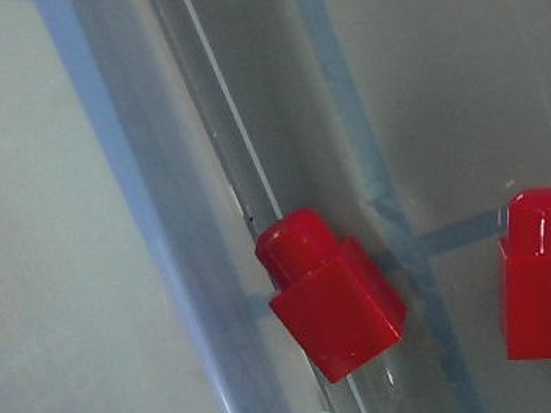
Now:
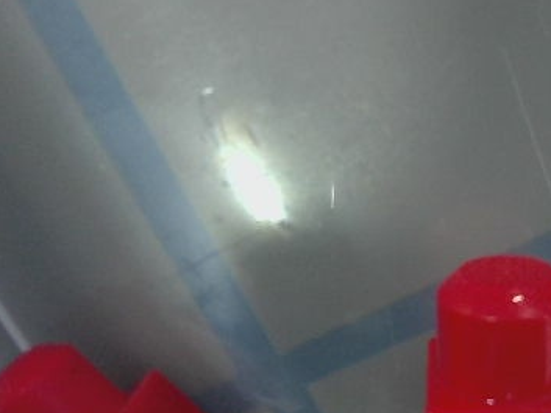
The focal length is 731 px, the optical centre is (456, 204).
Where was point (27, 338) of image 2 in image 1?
[278, 215]
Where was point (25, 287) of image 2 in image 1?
[283, 185]
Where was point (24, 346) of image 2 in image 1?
[276, 219]
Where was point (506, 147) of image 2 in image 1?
out of view
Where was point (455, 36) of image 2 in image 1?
[532, 65]
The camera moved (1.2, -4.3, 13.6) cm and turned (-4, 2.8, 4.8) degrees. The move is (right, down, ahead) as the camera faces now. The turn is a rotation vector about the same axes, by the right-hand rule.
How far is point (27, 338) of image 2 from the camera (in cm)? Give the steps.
In image 1: (278, 215)
Lens distortion: small
With the camera's turn undone = (278, 215) rotated by (4, -2.8, -4.8) degrees = (239, 180)
Disparity in x = 239 − 27 = 212 px
Pixels from centre = 239 − 456 = -217 px
Depth = (focal length × move right − pixels from centre × move ahead) ÷ disparity = (731 × 1.2 − (-217) × 13.6) ÷ 212 = (877.2 − (-2951.2)) ÷ 212 = 3828.4 ÷ 212 = 18.1 cm
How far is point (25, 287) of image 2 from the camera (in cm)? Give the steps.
In image 1: (283, 185)
Lens distortion: small
With the camera's turn undone = (283, 185) rotated by (4, -2.8, -4.8) degrees = (241, 150)
Disparity in x = 241 − 25 = 216 px
Pixels from centre = 241 − 456 = -215 px
Depth = (focal length × move right − pixels from centre × move ahead) ÷ disparity = (731 × 1.2 − (-215) × 13.6) ÷ 216 = (877.2 − (-2924)) ÷ 216 = 3801.2 ÷ 216 = 17.6 cm
